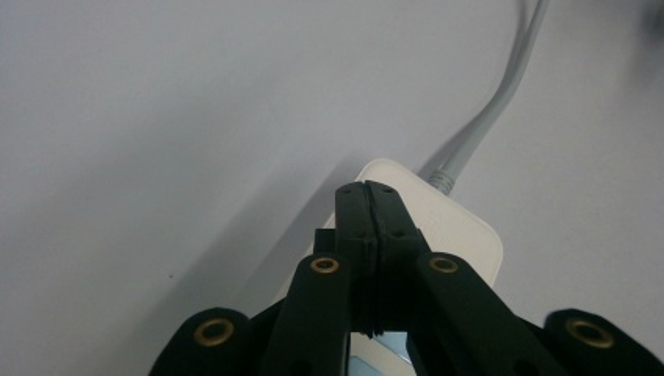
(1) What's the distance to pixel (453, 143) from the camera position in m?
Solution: 0.196 metres.
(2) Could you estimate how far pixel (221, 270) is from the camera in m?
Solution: 0.146 metres.
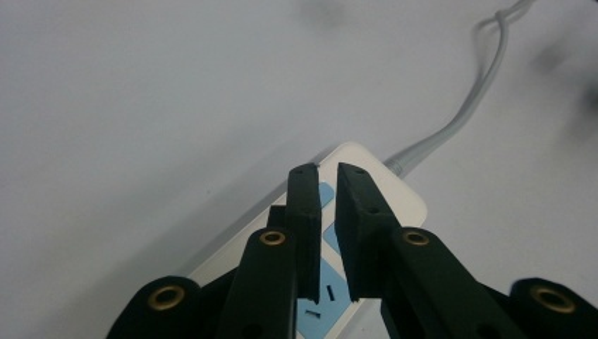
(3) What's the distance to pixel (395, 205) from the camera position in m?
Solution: 0.190 metres.
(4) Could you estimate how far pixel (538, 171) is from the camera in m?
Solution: 0.264 metres.
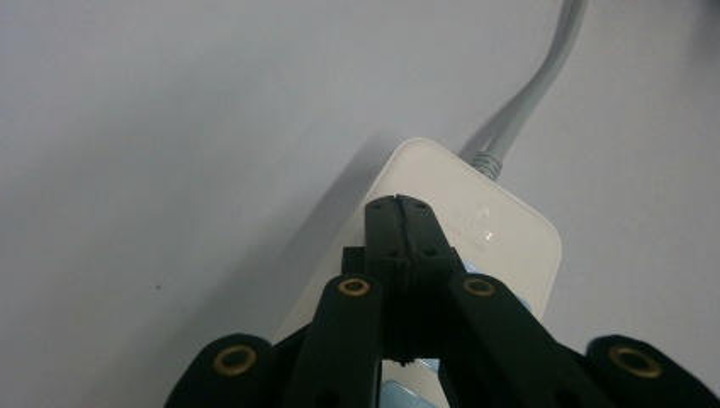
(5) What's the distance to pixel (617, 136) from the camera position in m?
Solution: 0.198 metres.
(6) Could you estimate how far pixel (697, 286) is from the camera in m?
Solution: 0.181 metres.
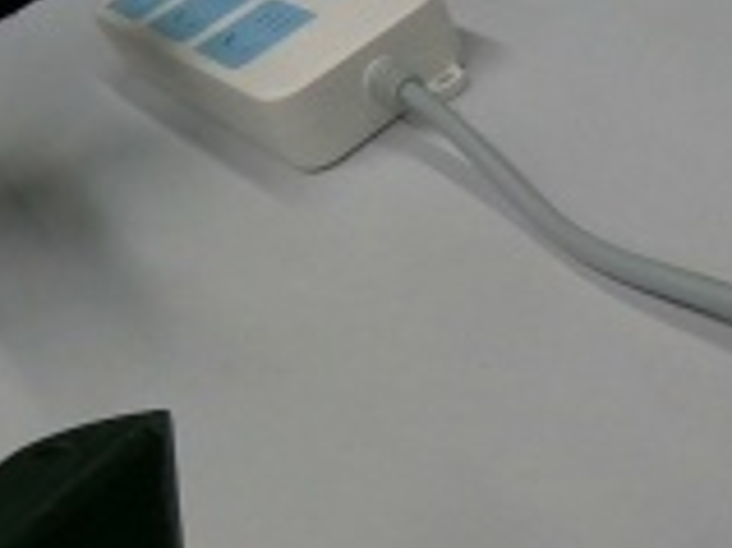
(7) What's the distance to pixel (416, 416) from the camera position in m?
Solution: 0.232 metres.
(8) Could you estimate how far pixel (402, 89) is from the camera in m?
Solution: 0.315 metres.
